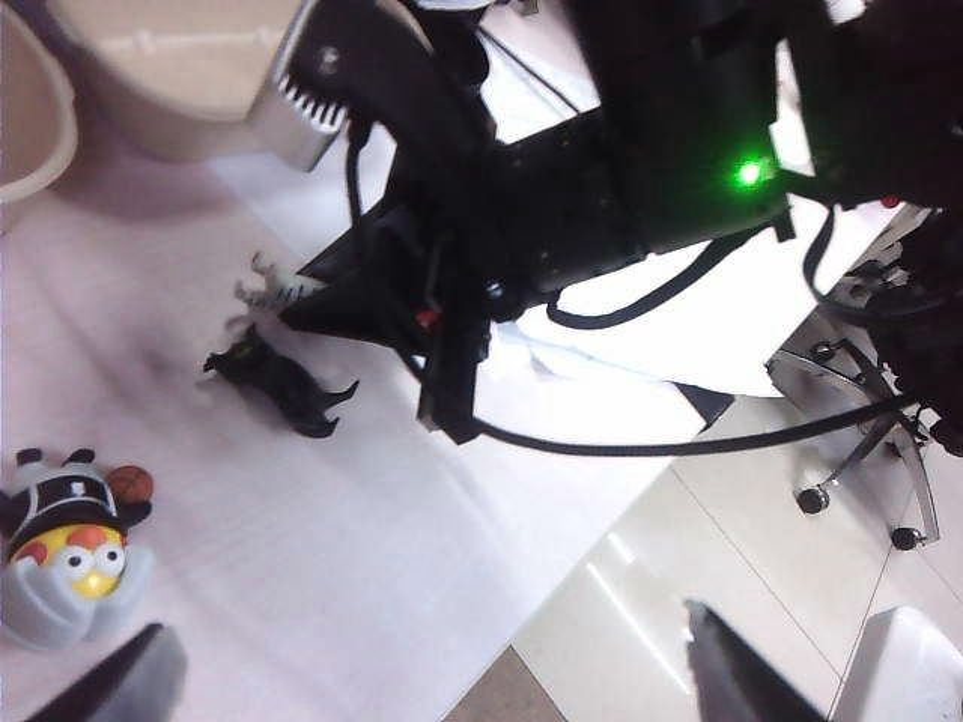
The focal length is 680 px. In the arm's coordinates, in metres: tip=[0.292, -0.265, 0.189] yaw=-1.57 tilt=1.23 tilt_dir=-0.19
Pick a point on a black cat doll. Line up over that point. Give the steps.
Black cat doll: at (282, 384)
Spot straight below the gripper: below the picture
Gap right in the picture ≈ -0.011 m
Gap up in the picture ≈ 0.132 m
Picture right, in the arm's axes = (cos(yaw), sin(yaw)) = (cos(-1.57), sin(-1.57)) = (0.001, -1.000)
Picture up, in the arm's axes = (-sin(yaw), cos(yaw)) = (1.000, 0.001)
Move = gap right * picture right + gap up * picture up = -0.011 * (0.001, -1.000) + 0.132 * (1.000, 0.001) = (0.132, 0.011) m
Target = tip + move = (0.292, -0.265) + (0.132, 0.011) = (0.424, -0.254) m
Distance to move = sqrt(0.132^2 + 0.011^2) = 0.132 m
Lined up to begin with (within 0.02 m)? 0.132 >= 0.02, so no
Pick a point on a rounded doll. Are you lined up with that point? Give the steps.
Rounded doll: at (68, 564)
Spot straight below the gripper: below the picture
Gap right in the picture ≈ -0.055 m
Gap up in the picture ≈ 0.043 m
Picture right, in the arm's axes = (cos(yaw), sin(yaw)) = (cos(-1.57), sin(-1.57)) = (0.001, -1.000)
Picture up, in the arm's axes = (-sin(yaw), cos(yaw)) = (1.000, 0.001)
Move = gap right * picture right + gap up * picture up = -0.055 * (0.001, -1.000) + 0.043 * (1.000, 0.001) = (0.043, 0.055) m
Target = tip + move = (0.292, -0.265) + (0.043, 0.055) = (0.335, -0.210) m
Distance to move = sqrt(0.043^2 + 0.055^2) = 0.070 m
Lined up (within 0.02 m)? 0.070 >= 0.02, so no
